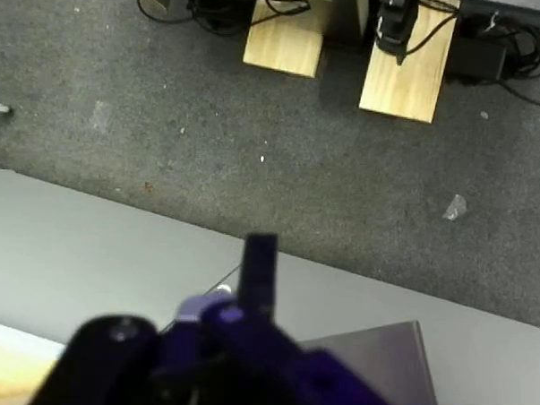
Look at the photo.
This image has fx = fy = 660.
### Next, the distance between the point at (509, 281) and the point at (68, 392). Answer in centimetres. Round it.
116cm.

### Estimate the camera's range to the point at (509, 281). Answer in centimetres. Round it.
117cm.

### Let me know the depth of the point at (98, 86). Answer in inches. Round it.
50in.

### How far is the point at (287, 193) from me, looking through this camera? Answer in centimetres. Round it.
122cm.

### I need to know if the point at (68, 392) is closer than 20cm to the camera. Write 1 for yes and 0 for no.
1

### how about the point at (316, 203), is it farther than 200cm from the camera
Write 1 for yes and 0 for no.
0

